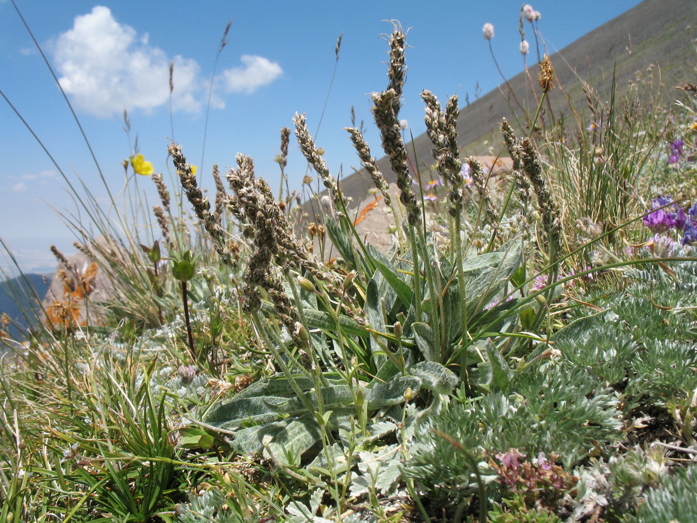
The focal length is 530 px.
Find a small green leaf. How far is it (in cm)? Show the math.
Location: (391, 276)
Opposite edges: (369, 244), (410, 303)
Span in the image = √((410 − 369)² + (303 − 244)²) = 72 px
Physical span ≈ 3.3 cm
Distance from the camera = focal length × physical span ÷ span in the image = 530 × 3.3 ÷ 72 = 24.3 cm
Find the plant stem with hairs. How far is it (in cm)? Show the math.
Location: (185, 275)
Opposite edges: (182, 254), (194, 363)
Span in the image = √((194 − 182)² + (363 − 254)²) = 110 px
Physical span ≈ 5.5 cm
Distance from the camera = focal length × physical span ÷ span in the image = 530 × 5.5 ÷ 110 = 26.5 cm
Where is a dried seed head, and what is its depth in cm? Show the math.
Location: (369, 163)
Opposite edges: (349, 126), (390, 203)
Span in the image = √((390 − 349)² + (203 − 126)²) = 87 px
Physical span ≈ 3.4 cm
Distance from the camera = focal length × physical span ÷ span in the image = 530 × 3.4 ÷ 87 = 20.7 cm
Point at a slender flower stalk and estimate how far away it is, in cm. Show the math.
Location: (201, 203)
Opposite edges: (170, 143), (231, 264)
Span in the image = √((231 − 170)² + (264 − 143)²) = 136 px
Physical span ≈ 4.9 cm
Distance from the camera = focal length × physical span ÷ span in the image = 530 × 4.9 ÷ 136 = 19.1 cm
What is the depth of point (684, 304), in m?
0.214
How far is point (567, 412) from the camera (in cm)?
17.5
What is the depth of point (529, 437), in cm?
16.8
